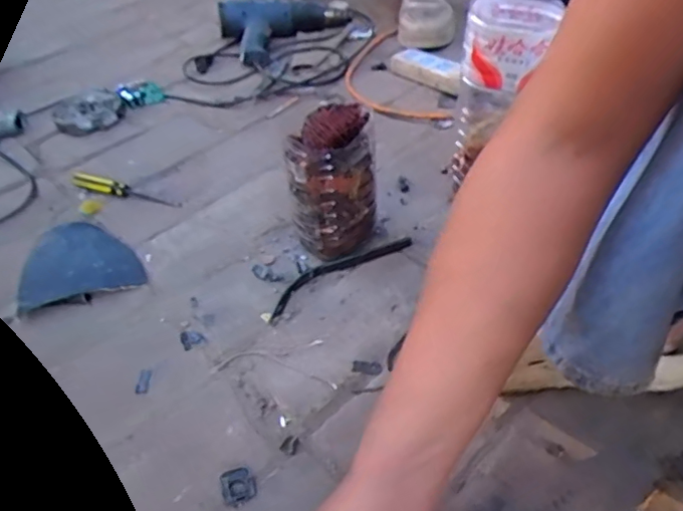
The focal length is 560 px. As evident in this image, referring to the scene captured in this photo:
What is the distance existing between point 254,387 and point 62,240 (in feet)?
1.028

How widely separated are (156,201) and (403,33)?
0.558 m

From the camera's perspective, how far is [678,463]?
0.456 metres

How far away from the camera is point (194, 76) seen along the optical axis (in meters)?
1.086

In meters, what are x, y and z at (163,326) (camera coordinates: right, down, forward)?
(-0.195, 0.078, 0.614)

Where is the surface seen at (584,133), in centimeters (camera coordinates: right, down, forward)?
(12.1, -6.1, 28.1)

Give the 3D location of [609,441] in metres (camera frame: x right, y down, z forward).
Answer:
(0.226, 0.157, 0.473)

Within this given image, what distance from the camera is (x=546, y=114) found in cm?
28.2

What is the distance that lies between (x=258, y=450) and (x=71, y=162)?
638mm

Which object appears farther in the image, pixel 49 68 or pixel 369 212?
pixel 49 68

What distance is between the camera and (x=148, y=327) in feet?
2.007

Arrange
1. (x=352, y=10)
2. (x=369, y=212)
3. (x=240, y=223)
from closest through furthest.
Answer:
(x=369, y=212)
(x=240, y=223)
(x=352, y=10)

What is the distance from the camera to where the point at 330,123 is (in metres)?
0.570

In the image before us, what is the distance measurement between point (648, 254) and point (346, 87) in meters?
0.743

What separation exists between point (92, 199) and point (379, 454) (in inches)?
25.37

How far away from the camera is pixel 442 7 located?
1084 mm

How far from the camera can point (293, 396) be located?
0.530 m

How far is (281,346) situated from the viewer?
22.58 inches

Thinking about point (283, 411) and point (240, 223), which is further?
point (240, 223)

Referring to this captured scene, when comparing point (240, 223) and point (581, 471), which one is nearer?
point (581, 471)

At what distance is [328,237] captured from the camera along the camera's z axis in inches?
25.00

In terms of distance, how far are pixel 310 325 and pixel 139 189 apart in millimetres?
388

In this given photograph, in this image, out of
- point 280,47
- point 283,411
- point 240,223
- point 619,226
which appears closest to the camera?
point 619,226
